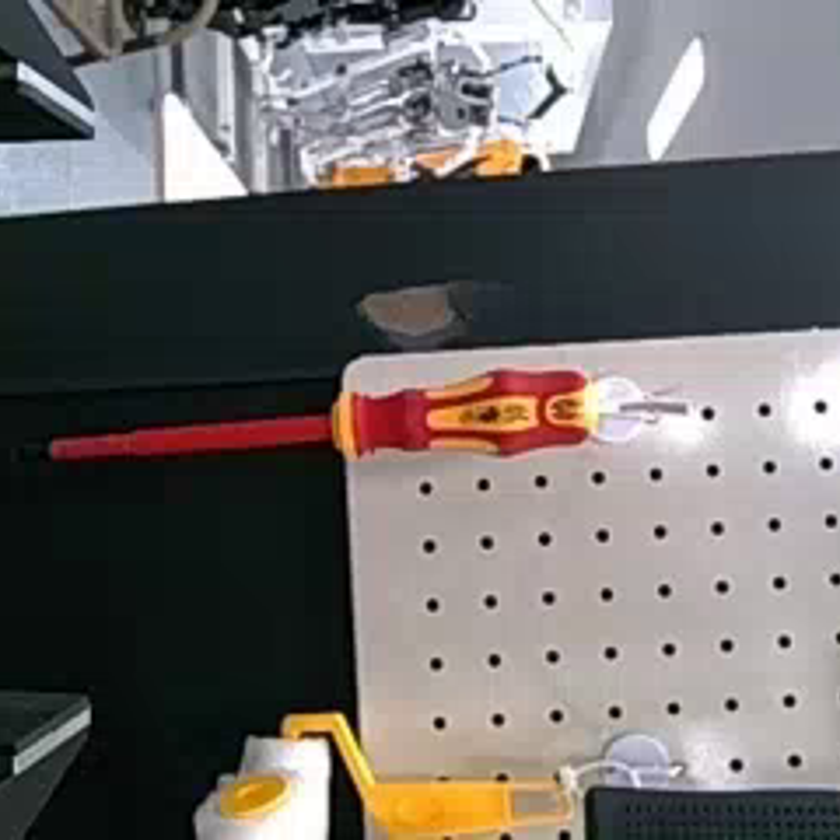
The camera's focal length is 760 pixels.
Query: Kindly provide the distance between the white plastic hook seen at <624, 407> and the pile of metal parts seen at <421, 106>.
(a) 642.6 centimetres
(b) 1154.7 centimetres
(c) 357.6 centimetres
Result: c
